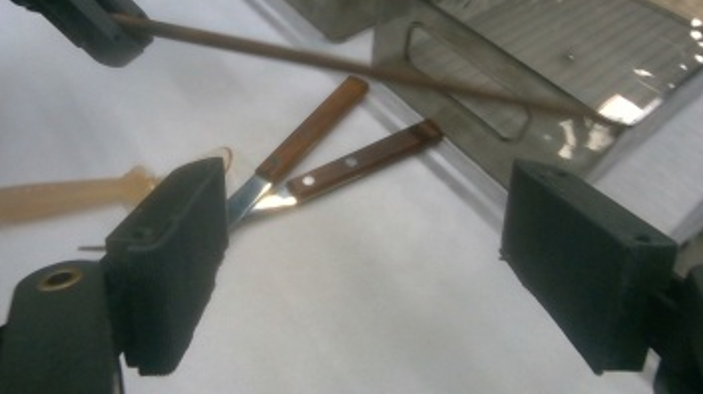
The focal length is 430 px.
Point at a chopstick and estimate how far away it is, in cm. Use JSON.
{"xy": [142, 26], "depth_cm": 18.9}
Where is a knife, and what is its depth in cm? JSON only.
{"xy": [421, 136], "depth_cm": 25.4}
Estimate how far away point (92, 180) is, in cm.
22.9
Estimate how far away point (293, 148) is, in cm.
24.5
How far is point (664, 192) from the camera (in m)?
0.244
